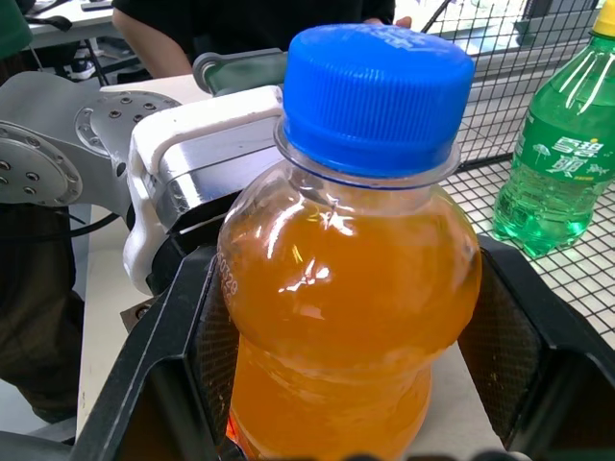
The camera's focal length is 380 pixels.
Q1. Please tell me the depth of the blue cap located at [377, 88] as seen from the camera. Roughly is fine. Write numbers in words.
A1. fifty-one millimetres

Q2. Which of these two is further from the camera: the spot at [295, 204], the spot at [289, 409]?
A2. the spot at [289, 409]

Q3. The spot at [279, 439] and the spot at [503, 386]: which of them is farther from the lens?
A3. the spot at [279, 439]

